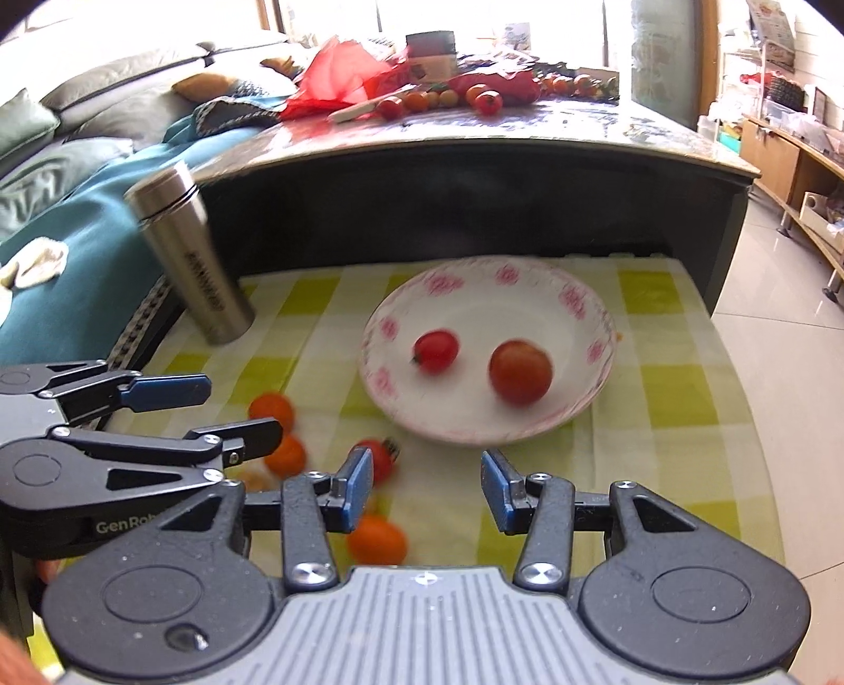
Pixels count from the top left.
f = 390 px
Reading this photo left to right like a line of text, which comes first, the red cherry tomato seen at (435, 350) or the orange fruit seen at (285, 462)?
The orange fruit.

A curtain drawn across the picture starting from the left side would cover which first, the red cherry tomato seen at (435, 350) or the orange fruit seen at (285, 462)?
The orange fruit.

